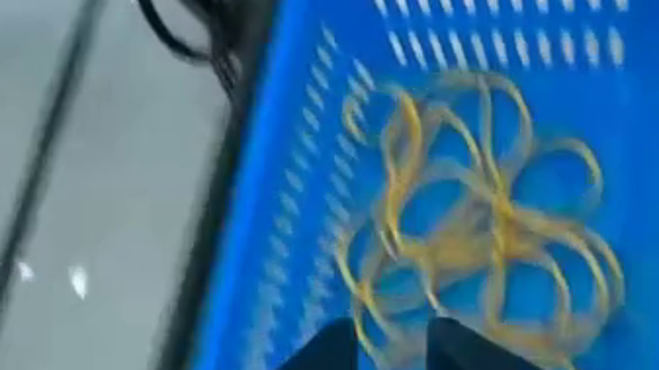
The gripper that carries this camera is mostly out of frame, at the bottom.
The blue basket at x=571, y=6 is located 12 cm from the end effector's fingertips.
